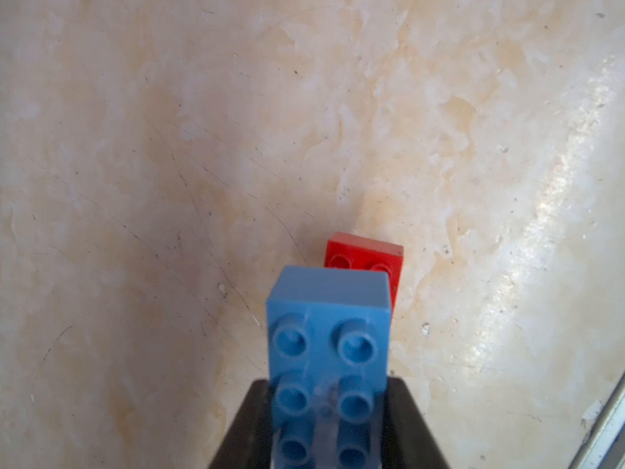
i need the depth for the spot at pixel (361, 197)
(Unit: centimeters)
20.5 centimeters
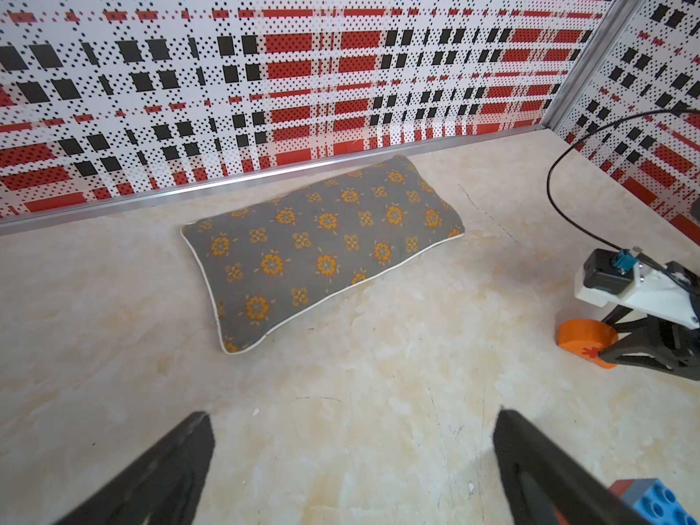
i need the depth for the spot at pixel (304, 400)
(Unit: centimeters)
31.2 centimeters
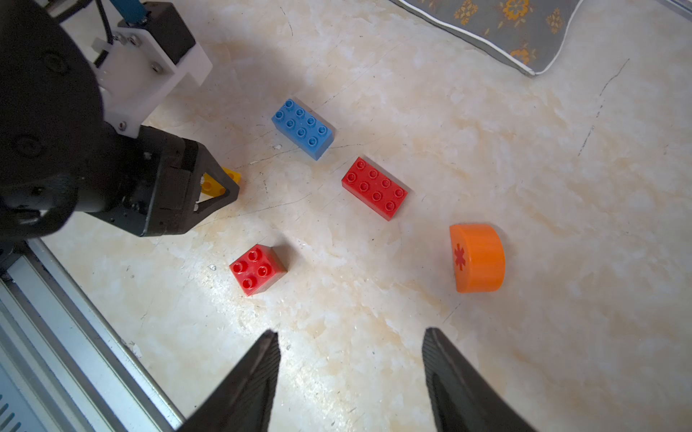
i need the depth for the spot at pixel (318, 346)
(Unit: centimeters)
24.2 centimeters
